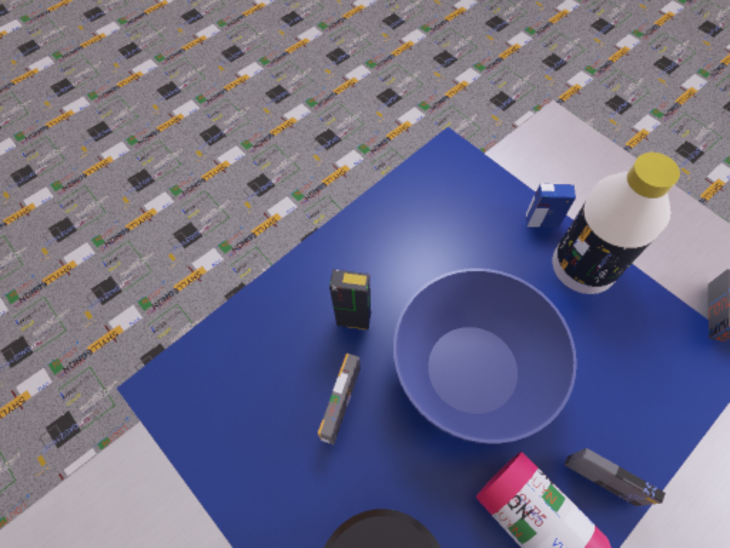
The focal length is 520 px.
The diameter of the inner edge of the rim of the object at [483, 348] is 13.1 centimetres.
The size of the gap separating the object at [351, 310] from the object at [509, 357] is 2.7 centimetres.
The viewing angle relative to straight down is 27 degrees.
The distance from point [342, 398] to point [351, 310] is 7.1 centimetres.
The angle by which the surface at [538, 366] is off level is 51 degrees.
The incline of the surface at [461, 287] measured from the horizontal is 68 degrees.
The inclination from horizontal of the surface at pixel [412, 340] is 56 degrees.
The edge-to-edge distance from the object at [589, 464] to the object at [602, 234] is 14.5 centimetres.
